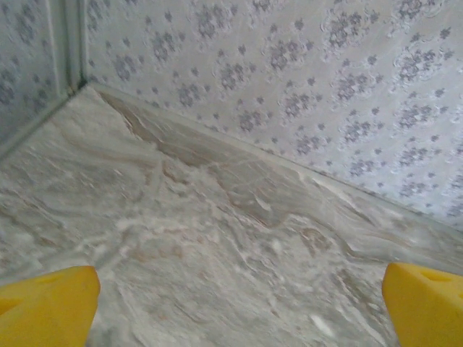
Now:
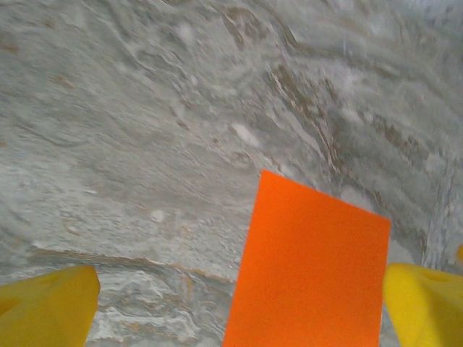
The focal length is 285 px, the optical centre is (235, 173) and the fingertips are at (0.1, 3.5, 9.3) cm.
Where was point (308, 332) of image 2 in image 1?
out of view
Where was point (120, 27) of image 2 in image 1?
[238, 242]
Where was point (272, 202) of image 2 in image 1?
out of view
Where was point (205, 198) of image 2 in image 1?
out of view
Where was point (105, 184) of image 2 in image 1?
out of view
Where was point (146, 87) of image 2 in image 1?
[251, 283]
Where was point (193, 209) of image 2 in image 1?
out of view
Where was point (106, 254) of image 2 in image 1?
out of view
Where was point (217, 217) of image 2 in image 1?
out of view
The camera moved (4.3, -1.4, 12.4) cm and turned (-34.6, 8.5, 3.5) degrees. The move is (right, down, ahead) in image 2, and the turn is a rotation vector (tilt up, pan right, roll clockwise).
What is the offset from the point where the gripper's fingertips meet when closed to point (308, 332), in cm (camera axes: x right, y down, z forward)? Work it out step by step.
In image 1: out of view, so can't triangulate
Depth by eye: about 28.0 cm
Right of the camera: about 7.3 cm
Down from the camera: about 15.8 cm
Offset = (right, down, depth) - fingertips = (7.3, 15.8, 28.0) - (0.1, 3.5, 9.3) = (7.2, 12.3, 18.7) cm
Between the fingers? no
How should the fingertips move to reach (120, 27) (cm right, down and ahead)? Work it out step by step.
In image 1: (238, 242)
Lens distortion: small
With the camera's turn undone = (238, 242) rotated by (34.6, -8.5, -3.5) degrees = (192, 64)
Shift in x = 192 - 120 = 72 px
Pixels from centre = 192 - 235 = -43 px
Depth = (focal length * move right - pixels from centre * move ahead) / shift = (285 * 4.3 - (-43) * 12.4) / 72 = (1225.5 - (-533.2)) / 72 = 1758.7 / 72 = 24.4 cm
Right of the camera: about -9.9 cm
Down from the camera: about -12.8 cm
Offset = (right, down, depth) - fingertips = (-9.9, -12.8, 24.4) - (0.1, 3.5, 9.3) = (-10.0, -16.3, 15.1) cm
Between the fingers? no
